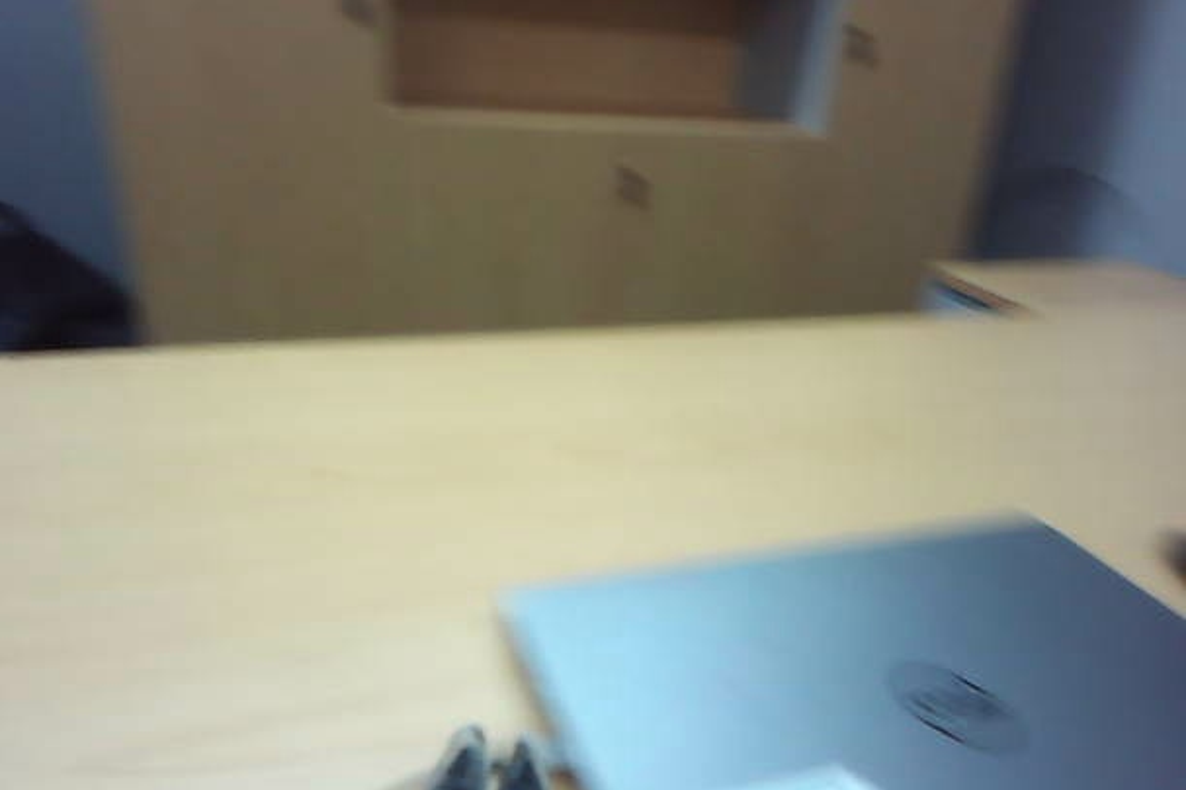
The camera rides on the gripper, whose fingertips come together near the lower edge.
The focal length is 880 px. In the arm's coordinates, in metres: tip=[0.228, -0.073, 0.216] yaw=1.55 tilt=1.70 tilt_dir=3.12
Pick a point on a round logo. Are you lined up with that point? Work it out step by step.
Round logo: at (948, 702)
Going straight down, the gripper lands: below the picture
Error right in the picture ≈ 0.168 m
Error up in the picture ≈ 0.224 m
Picture right, in the arm's axes = (cos(yaw), sin(yaw)) = (cos(1.55), sin(1.55)) = (0.021, 1.000)
Picture up, in the arm's axes = (-sin(yaw), cos(yaw)) = (-1.000, 0.021)
Move = error right × picture right + error up × picture up = 0.168 × (0.021, 1.000) + 0.224 × (-1.000, 0.021) = (-0.220, 0.173) m
New position = tip + move = (0.228, -0.073) + (-0.220, 0.173) = (0.008, 0.100) m
Length of the move = √((-0.220)² + 0.173²) = 0.280 m
Lined up (within 0.02 m)? 0.280 ≥ 0.02, so no
